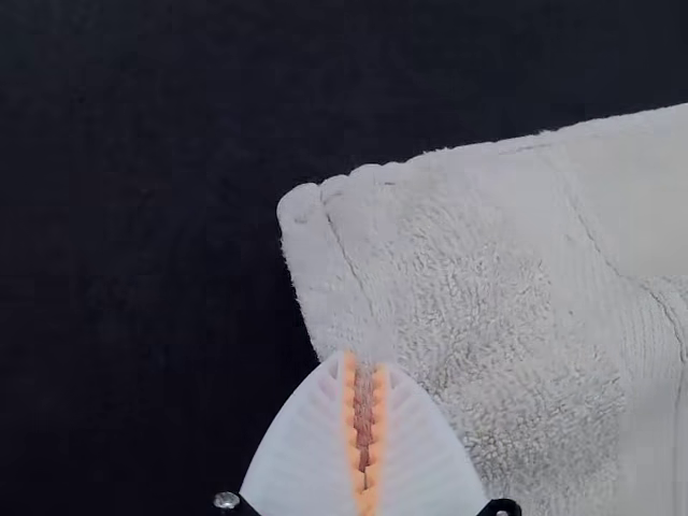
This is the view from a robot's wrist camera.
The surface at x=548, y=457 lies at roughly 129 millimeters from the camera.
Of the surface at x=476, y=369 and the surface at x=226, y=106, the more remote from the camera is the surface at x=226, y=106.
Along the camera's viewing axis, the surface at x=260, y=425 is 157 millimeters out.
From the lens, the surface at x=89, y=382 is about 156 millimeters away.
